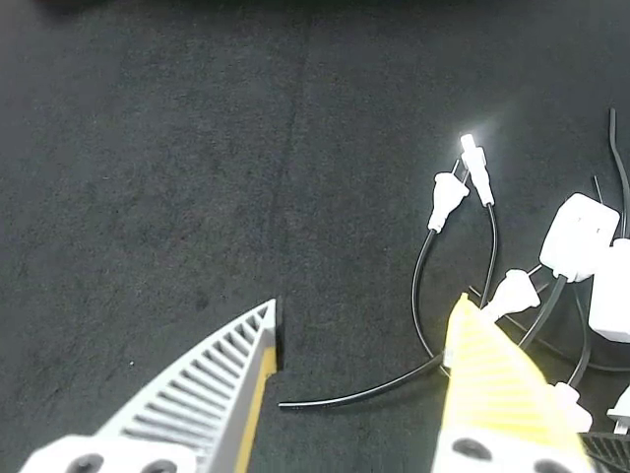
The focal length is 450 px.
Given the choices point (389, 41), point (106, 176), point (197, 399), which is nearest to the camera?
point (197, 399)

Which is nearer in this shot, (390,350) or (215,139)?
(390,350)

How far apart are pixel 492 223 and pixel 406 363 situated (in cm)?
10.5

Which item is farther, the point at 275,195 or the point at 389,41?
the point at 389,41

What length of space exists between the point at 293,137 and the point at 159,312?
0.501ft

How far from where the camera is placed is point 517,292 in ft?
0.84

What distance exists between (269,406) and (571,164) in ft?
0.82

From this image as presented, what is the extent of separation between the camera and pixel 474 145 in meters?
0.30

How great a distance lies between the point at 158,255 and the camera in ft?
0.98

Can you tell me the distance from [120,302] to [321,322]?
13.0 cm

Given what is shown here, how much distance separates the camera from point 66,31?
0.39m

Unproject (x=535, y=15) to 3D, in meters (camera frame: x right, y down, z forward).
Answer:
(0.184, -0.172, 0.356)

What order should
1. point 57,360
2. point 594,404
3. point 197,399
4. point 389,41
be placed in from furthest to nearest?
point 389,41 > point 57,360 > point 594,404 > point 197,399

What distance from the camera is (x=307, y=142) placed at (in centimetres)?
32.5

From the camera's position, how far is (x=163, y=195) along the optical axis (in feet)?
1.04

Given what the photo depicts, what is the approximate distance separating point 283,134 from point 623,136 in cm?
23.6

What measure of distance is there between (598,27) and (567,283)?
0.22m

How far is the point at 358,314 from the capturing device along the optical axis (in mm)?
271

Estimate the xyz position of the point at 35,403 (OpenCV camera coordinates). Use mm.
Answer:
(-159, 102, 267)

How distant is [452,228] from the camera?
289mm

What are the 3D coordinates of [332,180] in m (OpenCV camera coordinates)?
(0.020, -0.036, 0.310)

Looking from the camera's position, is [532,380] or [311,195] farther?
[311,195]

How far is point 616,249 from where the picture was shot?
255mm
